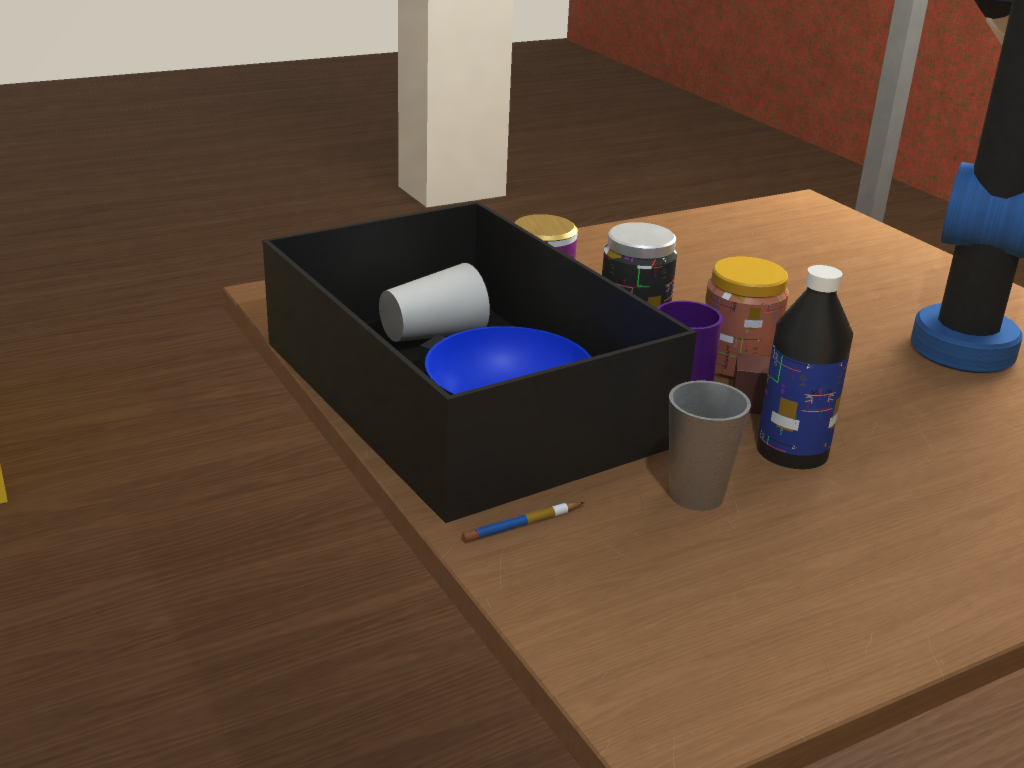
the cup seen at (704,441) depth value (inches)	38.8
distance from camera to the jar seen at (746,307) (inches)	47.2
the pen seen at (518,521) depth from viewpoint (inches)	39.0
depth difference (pixel (96,507) farther than pixel (521,422)) (inches)	52.5
line length the pen seen at (518,521) to pixel (746,741) (inches)	11.0
